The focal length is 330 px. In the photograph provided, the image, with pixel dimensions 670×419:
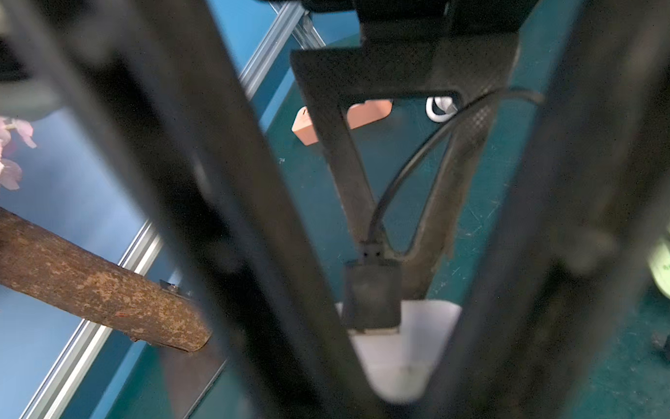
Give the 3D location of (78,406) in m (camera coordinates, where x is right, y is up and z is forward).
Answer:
(-0.316, -0.229, 0.448)

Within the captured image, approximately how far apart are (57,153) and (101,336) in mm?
216

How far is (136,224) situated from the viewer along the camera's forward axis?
1.640ft

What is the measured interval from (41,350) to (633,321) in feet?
1.943

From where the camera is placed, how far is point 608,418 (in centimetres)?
16.2

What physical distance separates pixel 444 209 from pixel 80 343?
1.624 ft

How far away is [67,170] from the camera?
17.72 inches

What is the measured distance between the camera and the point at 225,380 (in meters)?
0.355

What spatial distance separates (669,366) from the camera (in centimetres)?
15.6

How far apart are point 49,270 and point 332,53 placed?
0.335 meters

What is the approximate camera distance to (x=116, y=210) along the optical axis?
0.486 m

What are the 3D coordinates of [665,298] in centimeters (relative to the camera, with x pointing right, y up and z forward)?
(19.2, -4.8, 16.9)

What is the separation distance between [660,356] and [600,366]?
0.096 feet

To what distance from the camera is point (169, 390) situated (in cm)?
39.9

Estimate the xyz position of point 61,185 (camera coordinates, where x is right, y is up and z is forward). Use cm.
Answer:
(-33.4, 2.9, 44.7)

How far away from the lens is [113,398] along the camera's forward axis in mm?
464

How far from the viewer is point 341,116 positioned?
0.091 m
